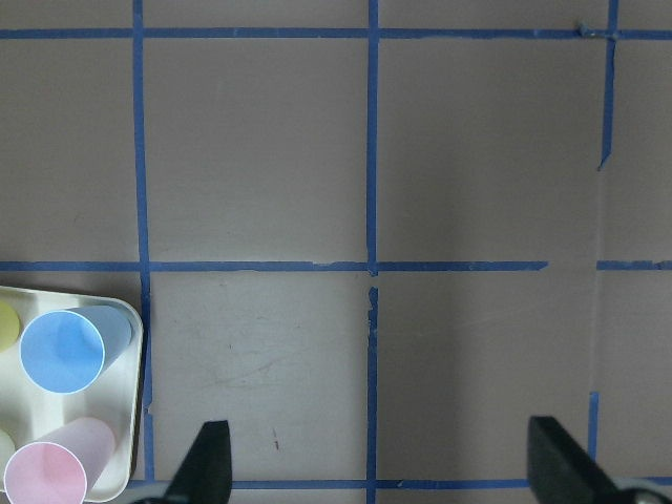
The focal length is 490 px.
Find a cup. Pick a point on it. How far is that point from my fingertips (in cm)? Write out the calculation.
Where the fingertips would meet: pixel (376, 428), depth ≈ 16.0 cm
Cup: pixel (70, 345), depth ≈ 48.5 cm
Ahead = object depth − fingertip depth = 48.5 − 16.0 = 32.5 cm
Right of the fingertips ≈ -28.0 cm
Down from the fingertips ≈ 3.4 cm
Distance = √(ahead² + right² + down²) = √(32.5² + (-28.0)² + 3.4²) = 43.0 cm
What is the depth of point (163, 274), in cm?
51.2
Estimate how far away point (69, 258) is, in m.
0.51
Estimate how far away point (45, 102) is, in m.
0.50
